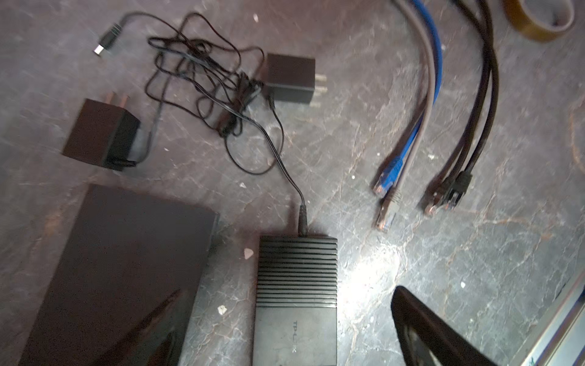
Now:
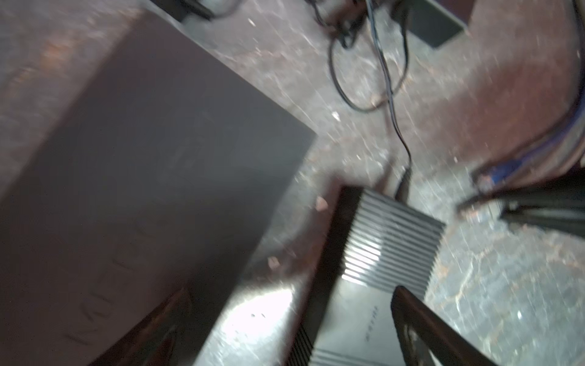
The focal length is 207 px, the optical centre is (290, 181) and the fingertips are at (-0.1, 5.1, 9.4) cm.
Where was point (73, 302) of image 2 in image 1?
out of view
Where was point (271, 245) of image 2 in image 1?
[218, 297]
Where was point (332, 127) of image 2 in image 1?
[242, 194]
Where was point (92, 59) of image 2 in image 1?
[73, 217]
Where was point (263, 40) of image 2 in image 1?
[177, 157]
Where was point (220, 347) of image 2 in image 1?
out of view
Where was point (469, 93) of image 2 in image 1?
[349, 122]
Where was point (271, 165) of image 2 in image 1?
[189, 247]
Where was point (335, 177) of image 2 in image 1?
[254, 229]
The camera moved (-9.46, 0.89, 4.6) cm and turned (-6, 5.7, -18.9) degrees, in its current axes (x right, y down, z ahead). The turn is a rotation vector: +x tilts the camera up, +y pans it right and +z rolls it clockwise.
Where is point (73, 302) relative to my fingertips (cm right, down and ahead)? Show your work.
Same point in image 1: out of view, so can't triangulate
Depth ≈ 8.9 cm
Right of the camera ≈ -9.3 cm
Down from the camera ≈ 4.9 cm
From the fingertips = (right, down, depth) - fingertips = (-9.3, 4.9, 8.9) - (-0.1, 5.1, 9.4) = (-9.2, -0.2, -0.5) cm
Between the fingers? no
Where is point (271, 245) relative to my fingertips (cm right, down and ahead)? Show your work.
Same point in image 1: (218, 297)
Lens distortion: small
Corrected for the turn = (218, 297) rotated by (6, -5.7, 18.9) degrees = (167, 243)
Shift in x = 167 - 271 = -104 px
Pixels from centre = 167 - 290 = -123 px
Depth = (focal length * move right - pixels from centre * move ahead) / shift = (207 * (-9.46) - (-123) * 4.6) / (-104) = (-1958.22 - (-565.8)) / (-104) = -1392.42 / (-104) = 13.4 cm
Right of the camera ≈ -1.2 cm
Down from the camera ≈ 3.9 cm
From the fingertips = (right, down, depth) - fingertips = (-1.2, 3.9, 13.4) - (-0.1, 5.1, 9.4) = (-1.1, -1.2, 4.0) cm
Between the fingers? no
